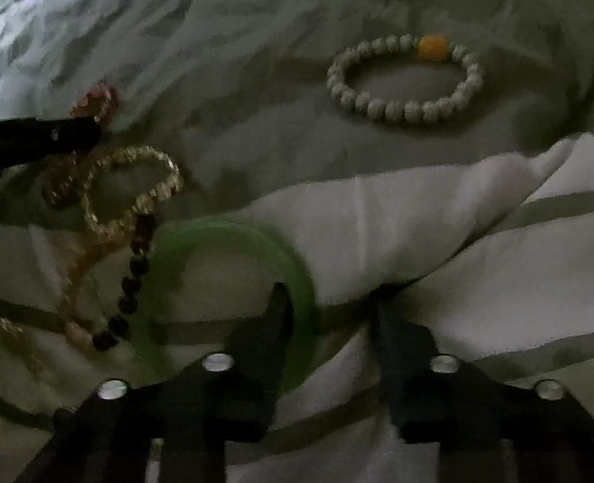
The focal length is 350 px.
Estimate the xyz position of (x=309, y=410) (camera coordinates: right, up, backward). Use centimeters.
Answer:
(0.3, -5.1, -9.9)

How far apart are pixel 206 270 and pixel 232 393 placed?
64 mm

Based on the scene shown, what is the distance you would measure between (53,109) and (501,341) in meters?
0.285

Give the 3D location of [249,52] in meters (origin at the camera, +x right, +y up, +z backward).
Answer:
(-0.027, 0.099, -0.169)

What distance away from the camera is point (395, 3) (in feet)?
0.533

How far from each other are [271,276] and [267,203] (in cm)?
2.7

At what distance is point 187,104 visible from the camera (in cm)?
16.7

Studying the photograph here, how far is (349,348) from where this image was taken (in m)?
0.106

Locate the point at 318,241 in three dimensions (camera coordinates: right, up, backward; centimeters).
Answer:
(0.7, 0.0, -11.8)

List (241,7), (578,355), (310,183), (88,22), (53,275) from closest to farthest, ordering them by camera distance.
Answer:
(578,355)
(310,183)
(53,275)
(241,7)
(88,22)

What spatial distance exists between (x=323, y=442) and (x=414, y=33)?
0.183m

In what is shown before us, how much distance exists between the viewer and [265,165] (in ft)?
0.463

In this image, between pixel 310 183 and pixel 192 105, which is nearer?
pixel 310 183

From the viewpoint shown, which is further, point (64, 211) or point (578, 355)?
point (64, 211)

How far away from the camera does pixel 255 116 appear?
155 mm

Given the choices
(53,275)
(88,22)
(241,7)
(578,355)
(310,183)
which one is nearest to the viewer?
(578,355)

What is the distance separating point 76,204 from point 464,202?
18.2 centimetres

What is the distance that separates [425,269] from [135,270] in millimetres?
106

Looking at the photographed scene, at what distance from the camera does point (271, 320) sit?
100mm

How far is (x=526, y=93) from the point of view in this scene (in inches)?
5.06

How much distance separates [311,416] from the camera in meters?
0.098

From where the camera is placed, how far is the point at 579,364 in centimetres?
7.7

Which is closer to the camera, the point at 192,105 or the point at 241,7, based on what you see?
the point at 192,105
